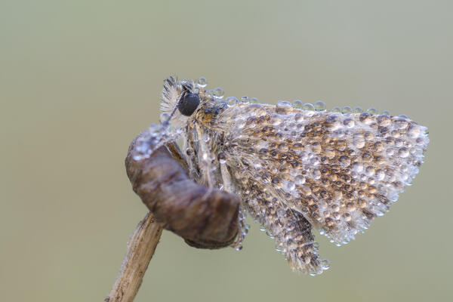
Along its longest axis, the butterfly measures 16 millimetres.
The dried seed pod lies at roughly 32 millimetres from the camera.
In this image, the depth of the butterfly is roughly 39 millimetres.
